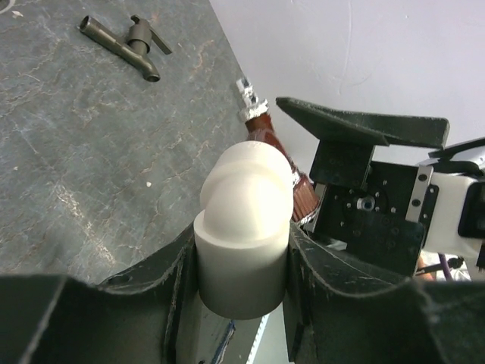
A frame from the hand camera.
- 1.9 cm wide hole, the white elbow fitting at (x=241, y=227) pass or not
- no
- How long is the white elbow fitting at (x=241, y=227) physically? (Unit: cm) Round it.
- around 7 cm
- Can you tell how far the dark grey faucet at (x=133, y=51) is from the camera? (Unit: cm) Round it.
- around 37 cm
